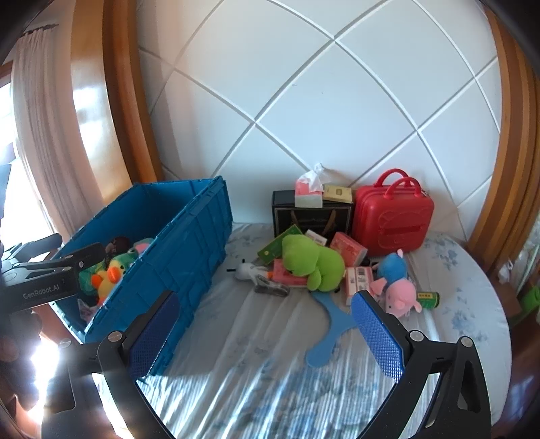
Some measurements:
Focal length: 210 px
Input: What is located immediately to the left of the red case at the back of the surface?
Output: A black box
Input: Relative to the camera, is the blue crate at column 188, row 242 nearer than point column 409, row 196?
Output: yes
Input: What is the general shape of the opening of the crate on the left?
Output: The opening of the crate is roughly rectangular.
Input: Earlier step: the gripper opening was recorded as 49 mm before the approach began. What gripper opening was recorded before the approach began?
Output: The recorded gripper opening was 49 mm.
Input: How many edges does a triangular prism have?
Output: A triangular prism has nine edges.
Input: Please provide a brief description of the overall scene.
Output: A collection of plush toys, small boxes and other items is spread over a pale, patterned surface in front of a white wall marked with diagonal lines. A crate holding further soft toys stands at the left, and a case with a handle is at the back right. Parts of the gripping equipment are visible along the lower and left edges.
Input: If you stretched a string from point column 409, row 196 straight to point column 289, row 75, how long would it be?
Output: 56.4 centimeters
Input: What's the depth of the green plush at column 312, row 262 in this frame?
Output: 55.0 centimeters
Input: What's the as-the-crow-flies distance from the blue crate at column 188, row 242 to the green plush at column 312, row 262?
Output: 32.3 centimeters
